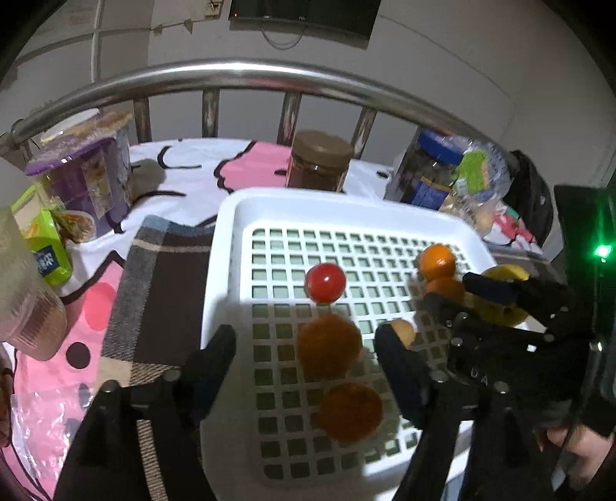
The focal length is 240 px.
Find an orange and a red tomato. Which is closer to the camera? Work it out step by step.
Orange: at (351, 407), depth ≈ 10.4 cm
Red tomato: at (326, 280), depth ≈ 16.0 cm
Depths: 10.4 < 16.0
Answer: orange
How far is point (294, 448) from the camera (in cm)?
10.9
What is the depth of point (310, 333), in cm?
13.7
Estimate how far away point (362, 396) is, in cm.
11.0
